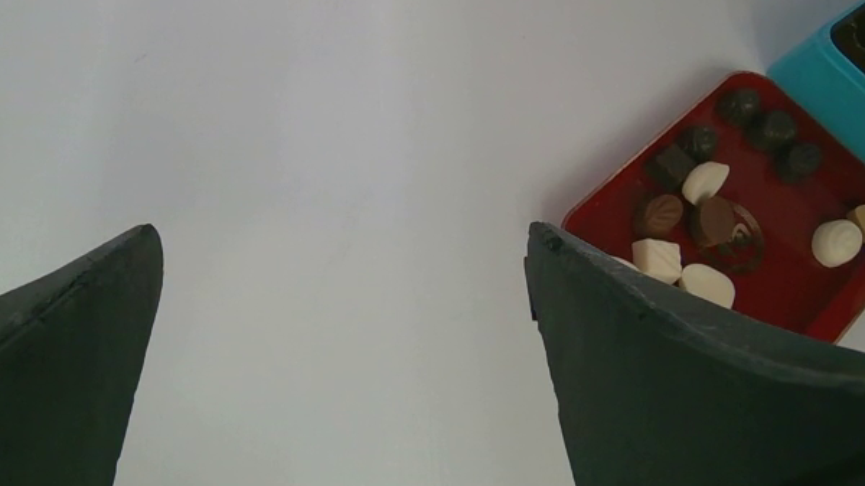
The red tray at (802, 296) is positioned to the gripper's right.
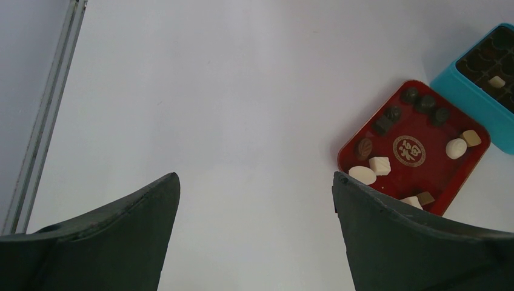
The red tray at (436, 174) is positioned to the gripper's right.
